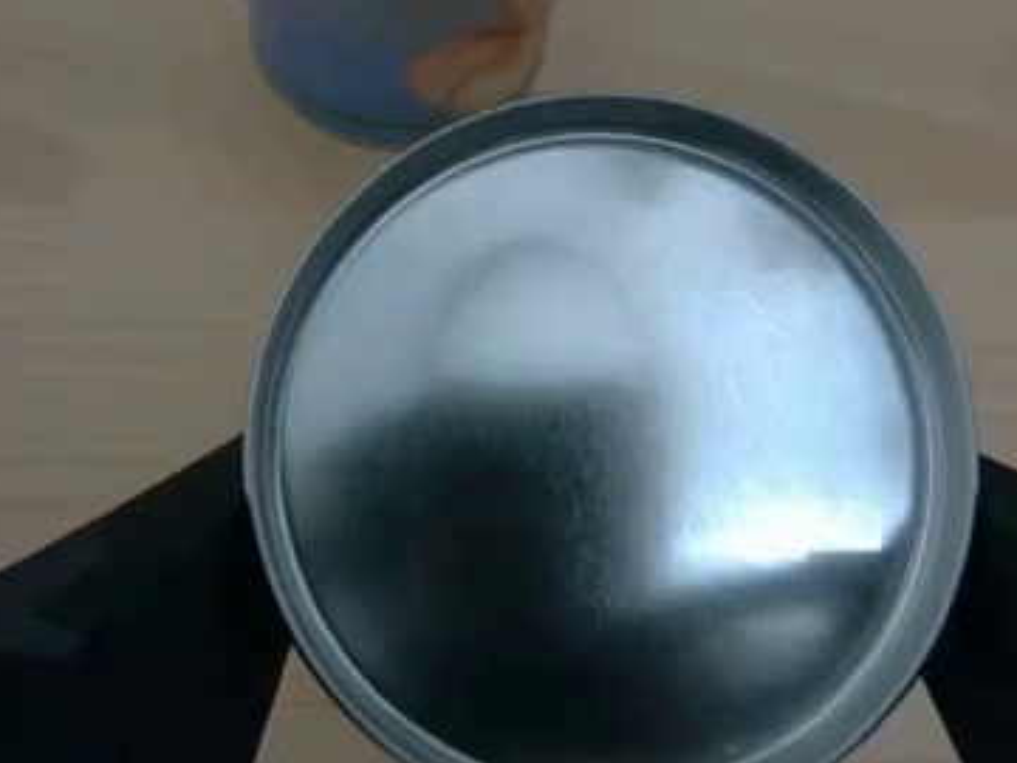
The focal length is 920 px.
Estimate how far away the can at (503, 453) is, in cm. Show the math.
Physical span ≈ 6.8 cm
Opposite edges: (244, 453), (976, 453)
Span in the image = 976 − 244 = 732 px
Distance = focal length × physical span ÷ span in the image = 920 × 6.8 ÷ 732 = 8.5 cm
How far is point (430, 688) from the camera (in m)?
0.078
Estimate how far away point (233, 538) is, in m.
0.078
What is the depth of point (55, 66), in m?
0.196
